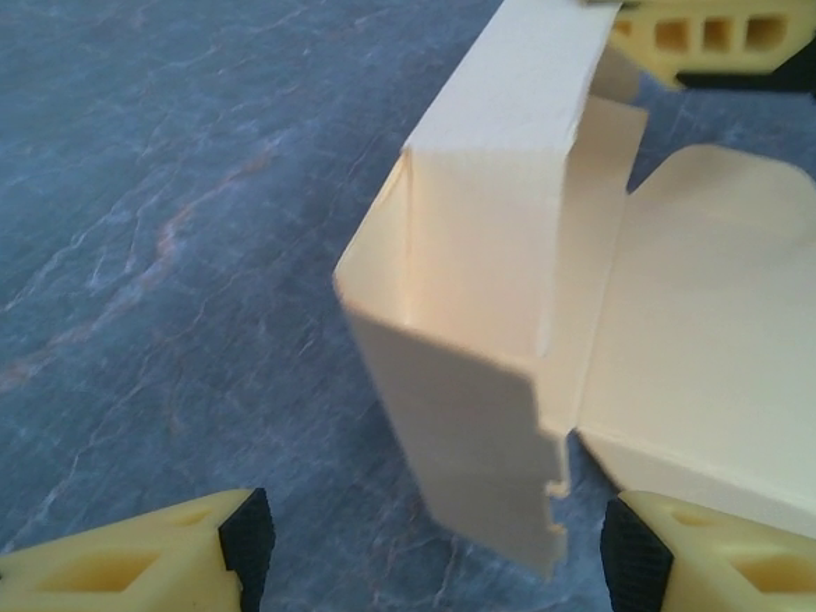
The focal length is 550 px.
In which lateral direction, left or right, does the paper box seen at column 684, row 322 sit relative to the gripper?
right
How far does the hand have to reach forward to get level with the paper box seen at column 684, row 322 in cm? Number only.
13.5
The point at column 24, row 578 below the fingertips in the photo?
yes
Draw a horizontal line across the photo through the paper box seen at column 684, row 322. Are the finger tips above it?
no
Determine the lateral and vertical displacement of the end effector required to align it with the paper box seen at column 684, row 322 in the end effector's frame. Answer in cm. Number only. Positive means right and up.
[10.2, -3.0]
